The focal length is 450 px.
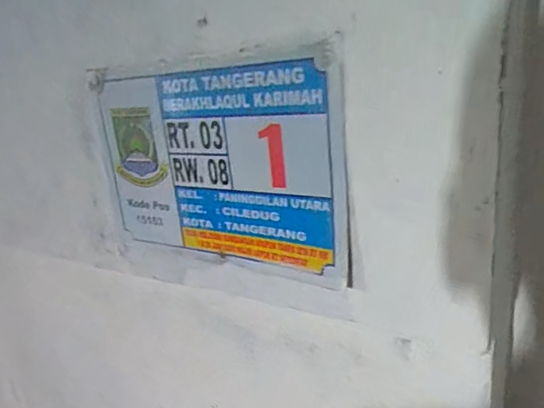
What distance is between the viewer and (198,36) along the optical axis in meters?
0.330

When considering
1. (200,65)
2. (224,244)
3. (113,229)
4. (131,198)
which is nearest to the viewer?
(200,65)

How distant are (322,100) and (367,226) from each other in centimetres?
9.1

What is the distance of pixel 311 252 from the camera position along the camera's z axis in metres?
0.331

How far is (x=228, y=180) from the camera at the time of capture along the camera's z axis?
357mm

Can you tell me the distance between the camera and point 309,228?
1.075ft

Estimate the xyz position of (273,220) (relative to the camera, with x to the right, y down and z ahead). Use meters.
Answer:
(0.001, 0.013, 0.344)

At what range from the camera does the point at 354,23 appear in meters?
0.269

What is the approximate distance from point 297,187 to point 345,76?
8.3 cm

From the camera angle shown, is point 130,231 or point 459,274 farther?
point 130,231

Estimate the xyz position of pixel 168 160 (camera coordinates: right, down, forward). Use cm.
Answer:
(-9.1, -3.8, 39.0)

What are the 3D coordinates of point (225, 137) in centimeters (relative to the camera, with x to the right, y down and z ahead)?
(-3.6, -5.2, 34.5)

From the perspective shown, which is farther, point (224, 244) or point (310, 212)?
point (224, 244)

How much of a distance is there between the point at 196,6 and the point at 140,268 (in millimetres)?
262

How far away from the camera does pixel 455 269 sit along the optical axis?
277 mm

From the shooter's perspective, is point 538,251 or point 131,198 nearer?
point 538,251

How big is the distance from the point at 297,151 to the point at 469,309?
0.152 metres

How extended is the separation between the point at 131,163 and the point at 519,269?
1.131ft

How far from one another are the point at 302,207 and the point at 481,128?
13.0 cm

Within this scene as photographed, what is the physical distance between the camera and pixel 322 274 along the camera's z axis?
32.7 centimetres

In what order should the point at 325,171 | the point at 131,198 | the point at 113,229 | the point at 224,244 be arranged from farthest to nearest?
the point at 113,229 → the point at 131,198 → the point at 224,244 → the point at 325,171

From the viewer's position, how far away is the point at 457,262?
27.3 cm

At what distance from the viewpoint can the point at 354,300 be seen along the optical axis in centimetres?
33.0
